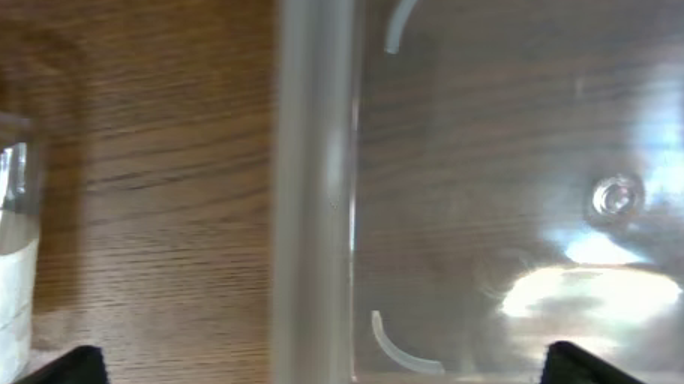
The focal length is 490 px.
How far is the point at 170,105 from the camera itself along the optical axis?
14.4 centimetres

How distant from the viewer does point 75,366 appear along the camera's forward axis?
0.270 ft

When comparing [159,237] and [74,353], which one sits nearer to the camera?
[74,353]

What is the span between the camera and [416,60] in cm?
14.1

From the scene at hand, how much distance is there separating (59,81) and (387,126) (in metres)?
0.098

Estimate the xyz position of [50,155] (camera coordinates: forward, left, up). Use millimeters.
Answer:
(149, 91, 11)

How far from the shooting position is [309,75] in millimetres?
142

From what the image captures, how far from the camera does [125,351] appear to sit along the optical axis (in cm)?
18.2

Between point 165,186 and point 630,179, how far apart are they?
0.149 m

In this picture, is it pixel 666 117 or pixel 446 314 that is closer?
pixel 666 117

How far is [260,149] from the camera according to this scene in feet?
0.494

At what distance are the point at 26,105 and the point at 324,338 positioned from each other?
12.5 centimetres

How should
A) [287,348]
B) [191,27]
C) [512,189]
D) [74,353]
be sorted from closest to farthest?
[74,353] → [191,27] → [512,189] → [287,348]

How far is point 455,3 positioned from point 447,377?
137 mm

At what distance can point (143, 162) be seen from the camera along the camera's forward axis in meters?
0.151

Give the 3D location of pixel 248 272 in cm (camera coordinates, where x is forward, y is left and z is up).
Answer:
(16.8, 3.3, -2.8)

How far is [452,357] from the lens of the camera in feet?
0.614

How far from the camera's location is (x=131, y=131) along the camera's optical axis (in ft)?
0.481

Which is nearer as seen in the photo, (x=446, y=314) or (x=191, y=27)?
(x=191, y=27)

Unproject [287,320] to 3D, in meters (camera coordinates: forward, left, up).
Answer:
(0.177, 0.020, -0.047)

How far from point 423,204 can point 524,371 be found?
0.086 m

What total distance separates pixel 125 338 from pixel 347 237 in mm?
93

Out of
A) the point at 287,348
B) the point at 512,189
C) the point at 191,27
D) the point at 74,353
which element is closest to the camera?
the point at 74,353
